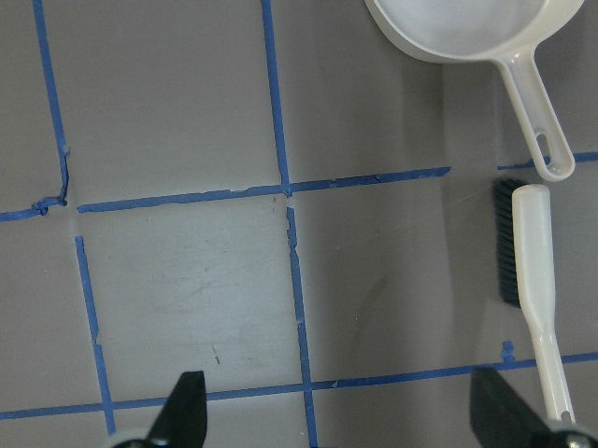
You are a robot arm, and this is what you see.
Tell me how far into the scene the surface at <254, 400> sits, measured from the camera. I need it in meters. 0.521 m
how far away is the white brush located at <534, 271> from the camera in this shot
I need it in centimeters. 44.6 cm
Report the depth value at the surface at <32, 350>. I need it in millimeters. 508 mm
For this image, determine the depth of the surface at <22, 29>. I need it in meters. 0.458 m
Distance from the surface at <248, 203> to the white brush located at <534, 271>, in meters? 0.312 m
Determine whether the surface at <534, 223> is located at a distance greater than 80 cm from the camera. No
